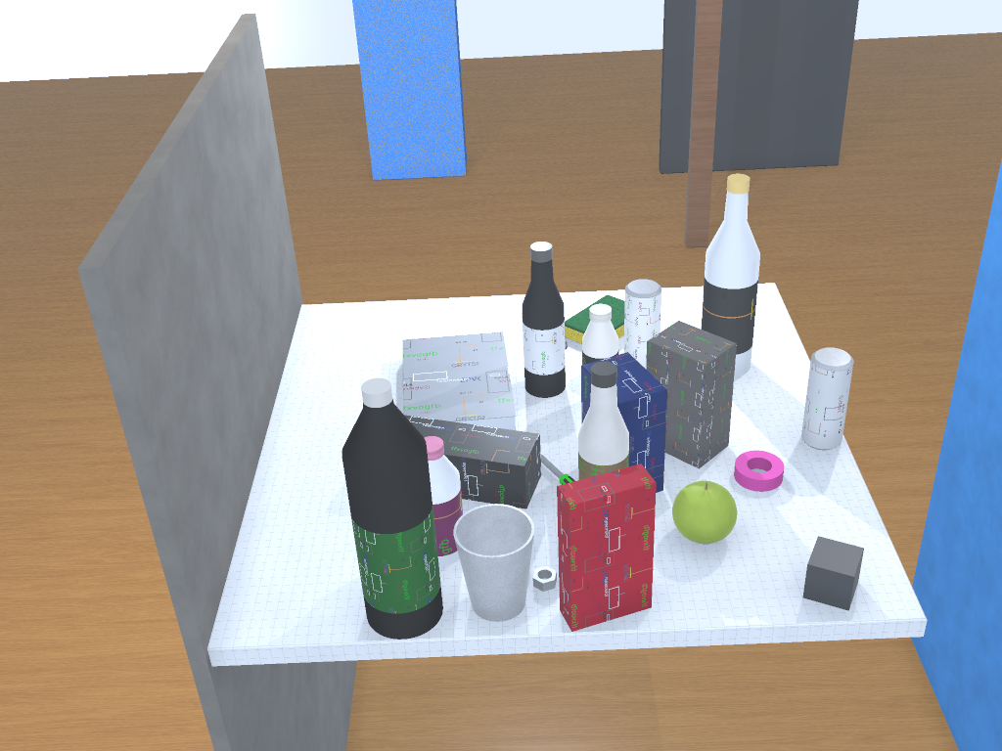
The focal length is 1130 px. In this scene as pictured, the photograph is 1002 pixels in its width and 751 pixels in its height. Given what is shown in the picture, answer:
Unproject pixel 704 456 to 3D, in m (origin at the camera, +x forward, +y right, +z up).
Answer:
(1.485, 0.267, -0.106)

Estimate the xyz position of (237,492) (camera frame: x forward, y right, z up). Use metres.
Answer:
(1.424, -0.333, -0.148)

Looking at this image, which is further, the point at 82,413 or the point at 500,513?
the point at 82,413

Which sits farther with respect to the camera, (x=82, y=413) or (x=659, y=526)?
(x=82, y=413)

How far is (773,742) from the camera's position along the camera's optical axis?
2.123 meters

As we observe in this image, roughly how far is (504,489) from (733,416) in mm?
369

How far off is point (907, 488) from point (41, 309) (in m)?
2.704

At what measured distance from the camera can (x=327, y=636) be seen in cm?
126.8

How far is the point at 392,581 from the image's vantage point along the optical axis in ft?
3.972

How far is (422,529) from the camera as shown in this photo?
3.908 feet

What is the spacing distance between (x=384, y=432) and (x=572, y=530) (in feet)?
0.734

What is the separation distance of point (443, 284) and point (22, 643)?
5.773 feet

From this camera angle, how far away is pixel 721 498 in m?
1.334

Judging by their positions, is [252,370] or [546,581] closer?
[546,581]

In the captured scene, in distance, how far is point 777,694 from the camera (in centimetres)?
221.8

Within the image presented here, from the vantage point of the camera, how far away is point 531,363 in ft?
5.313

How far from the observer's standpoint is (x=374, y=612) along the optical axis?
1251mm
